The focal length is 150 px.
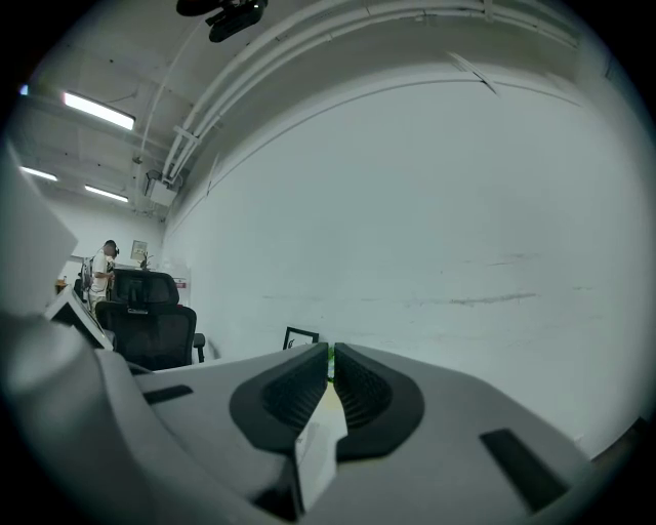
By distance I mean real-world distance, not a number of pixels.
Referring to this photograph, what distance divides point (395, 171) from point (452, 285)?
0.428 meters

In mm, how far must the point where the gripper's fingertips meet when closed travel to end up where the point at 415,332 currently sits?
403

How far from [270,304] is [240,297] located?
26.1 cm

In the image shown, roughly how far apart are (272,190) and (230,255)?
0.503m

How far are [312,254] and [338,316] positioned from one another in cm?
25.2

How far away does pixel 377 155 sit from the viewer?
0.529 metres

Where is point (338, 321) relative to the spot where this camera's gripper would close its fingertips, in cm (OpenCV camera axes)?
(3.7, 13.6, 39.7)

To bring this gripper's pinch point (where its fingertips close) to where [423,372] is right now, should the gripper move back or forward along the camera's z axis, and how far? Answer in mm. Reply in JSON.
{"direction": "back", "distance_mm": 46}

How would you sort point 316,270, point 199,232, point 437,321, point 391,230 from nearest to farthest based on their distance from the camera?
point 437,321 < point 391,230 < point 316,270 < point 199,232

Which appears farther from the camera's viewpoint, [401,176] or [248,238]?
[248,238]

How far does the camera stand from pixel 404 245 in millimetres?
444

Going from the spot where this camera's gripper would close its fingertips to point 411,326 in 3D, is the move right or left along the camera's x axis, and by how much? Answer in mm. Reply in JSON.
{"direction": "right", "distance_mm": 241}

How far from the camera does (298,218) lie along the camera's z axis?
0.663 meters

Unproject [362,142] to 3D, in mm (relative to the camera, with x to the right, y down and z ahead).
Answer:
(144, -548, 573)

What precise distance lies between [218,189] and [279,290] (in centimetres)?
141.2

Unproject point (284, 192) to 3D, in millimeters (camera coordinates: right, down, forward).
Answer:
(-236, -382, 746)

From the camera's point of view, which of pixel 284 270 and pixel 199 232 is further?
pixel 199 232

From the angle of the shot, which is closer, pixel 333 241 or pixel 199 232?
pixel 333 241

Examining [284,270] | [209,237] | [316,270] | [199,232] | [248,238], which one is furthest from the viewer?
[199,232]

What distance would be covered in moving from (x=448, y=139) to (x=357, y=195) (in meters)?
0.428

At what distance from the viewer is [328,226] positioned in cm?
58.3

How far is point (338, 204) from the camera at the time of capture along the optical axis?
0.577 metres

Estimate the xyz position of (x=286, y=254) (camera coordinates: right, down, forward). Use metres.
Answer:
(-0.190, -0.047, 0.664)

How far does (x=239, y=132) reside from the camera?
4.607 ft

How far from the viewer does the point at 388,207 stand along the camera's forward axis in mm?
484

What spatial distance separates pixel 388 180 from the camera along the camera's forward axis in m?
0.495

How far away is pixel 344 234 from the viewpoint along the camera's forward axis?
0.546m
